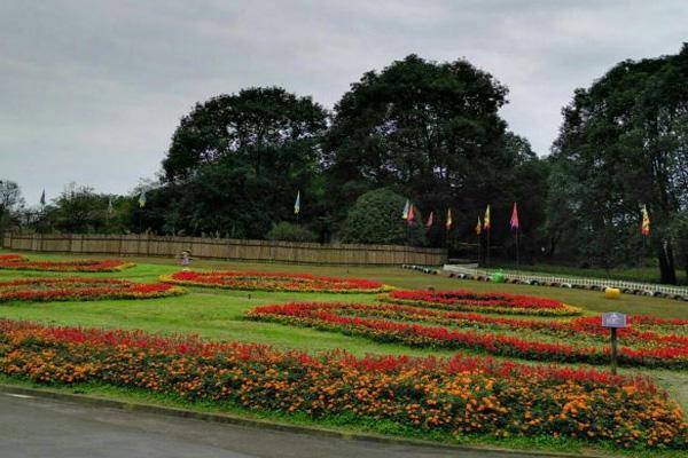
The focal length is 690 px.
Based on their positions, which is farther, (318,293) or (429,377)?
(318,293)

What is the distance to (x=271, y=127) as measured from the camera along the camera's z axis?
71.4 meters

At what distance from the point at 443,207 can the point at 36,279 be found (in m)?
43.7

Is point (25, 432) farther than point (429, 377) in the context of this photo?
No

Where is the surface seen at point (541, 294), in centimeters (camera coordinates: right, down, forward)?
(905, 302, 3159)

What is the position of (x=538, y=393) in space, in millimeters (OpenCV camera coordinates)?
(2679, 2268, 9516)

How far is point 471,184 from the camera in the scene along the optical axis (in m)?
65.4

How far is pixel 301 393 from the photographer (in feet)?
32.0

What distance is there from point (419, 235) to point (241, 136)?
2396 cm

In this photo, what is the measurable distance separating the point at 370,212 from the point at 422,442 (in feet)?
160

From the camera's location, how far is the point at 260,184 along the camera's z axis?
6644 cm

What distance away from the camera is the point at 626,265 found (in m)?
46.7

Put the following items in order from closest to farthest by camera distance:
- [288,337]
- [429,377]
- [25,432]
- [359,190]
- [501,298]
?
1. [25,432]
2. [429,377]
3. [288,337]
4. [501,298]
5. [359,190]

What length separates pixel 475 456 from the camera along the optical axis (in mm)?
8062

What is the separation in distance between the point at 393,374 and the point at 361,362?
2.89 ft

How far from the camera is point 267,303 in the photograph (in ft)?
74.2

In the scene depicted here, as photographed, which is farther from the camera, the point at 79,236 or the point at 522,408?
the point at 79,236

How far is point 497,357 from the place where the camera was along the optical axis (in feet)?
47.3

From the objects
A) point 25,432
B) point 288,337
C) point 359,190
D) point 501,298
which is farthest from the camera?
point 359,190

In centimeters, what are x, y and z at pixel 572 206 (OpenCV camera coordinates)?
(1671, -163, 5041)

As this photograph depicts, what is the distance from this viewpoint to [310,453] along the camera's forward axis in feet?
25.7

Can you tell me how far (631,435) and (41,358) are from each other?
9143 mm

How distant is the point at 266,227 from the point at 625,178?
34063mm
